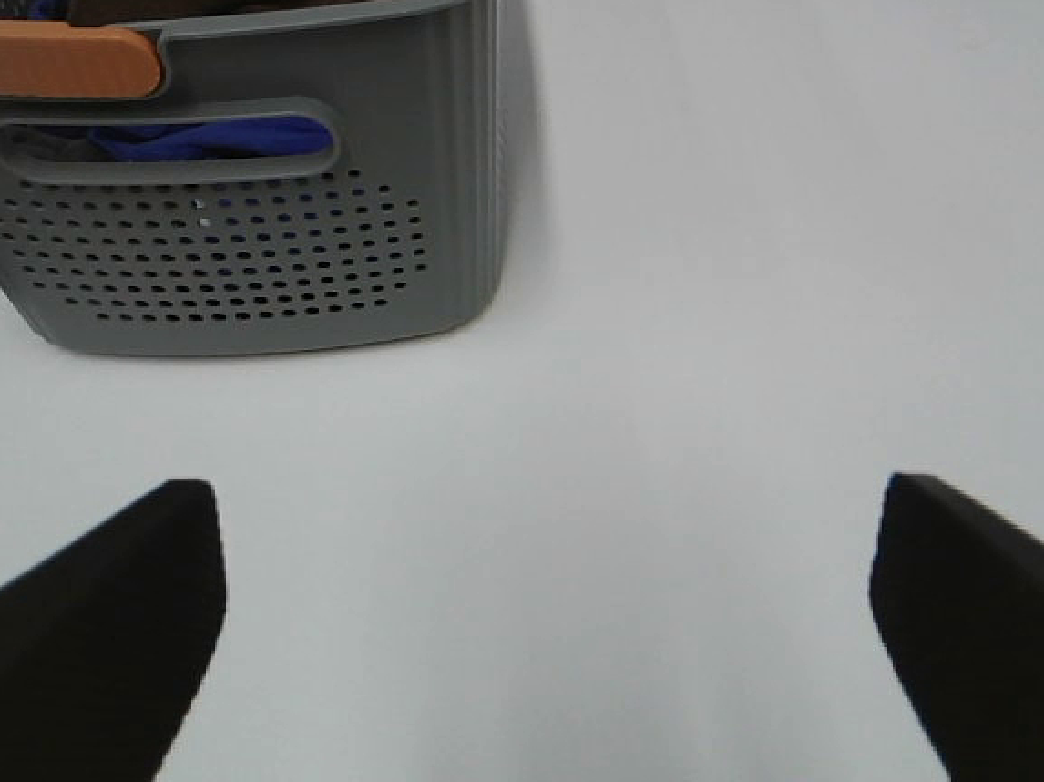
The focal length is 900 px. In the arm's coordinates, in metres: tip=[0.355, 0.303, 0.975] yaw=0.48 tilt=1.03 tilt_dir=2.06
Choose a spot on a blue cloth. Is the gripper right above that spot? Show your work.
Blue cloth: at (245, 139)
Spot straight below the gripper: below the picture
Offset right in the picture ~ -0.115 m
Offset up in the picture ~ 0.212 m
Picture right, in the arm's axes = (cos(yaw), sin(yaw)) = (cos(0.48), sin(0.48)) = (0.887, 0.462)
Picture up, in the arm's axes = (-sin(yaw), cos(yaw)) = (-0.462, 0.887)
Move = offset right * picture right + offset up * picture up = -0.115 * (0.887, 0.462) + 0.212 * (-0.462, 0.887) = (-0.200, 0.135) m
Goal = tip + move = (0.355, 0.303) + (-0.200, 0.135) = (0.155, 0.438) m
Length of the move = sqrt((-0.200)**2 + 0.135**2) = 0.241 m
Lined up (within 0.02 m)? 0.241 >= 0.02, so no
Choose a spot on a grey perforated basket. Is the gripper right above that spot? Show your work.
Grey perforated basket: at (245, 246)
Spot straight below the gripper: below the picture
Offset right in the picture ~ -0.126 m
Offset up in the picture ~ 0.202 m
Picture right, in the arm's axes = (cos(yaw), sin(yaw)) = (cos(0.48), sin(0.48)) = (0.887, 0.462)
Picture up, in the arm's axes = (-sin(yaw), cos(yaw)) = (-0.462, 0.887)
Move = offset right * picture right + offset up * picture up = -0.126 * (0.887, 0.462) + 0.202 * (-0.462, 0.887) = (-0.205, 0.121) m
Goal = tip + move = (0.355, 0.303) + (-0.205, 0.121) = (0.150, 0.424) m
Length of the move = sqrt((-0.205)**2 + 0.121**2) = 0.238 m
Lined up (within 0.02 m)? 0.238 >= 0.02, so no
